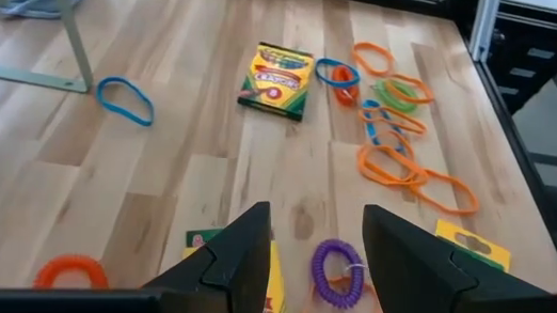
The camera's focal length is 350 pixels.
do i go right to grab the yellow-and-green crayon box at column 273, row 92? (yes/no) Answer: No
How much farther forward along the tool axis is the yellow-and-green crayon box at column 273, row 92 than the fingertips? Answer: About 28.0 cm
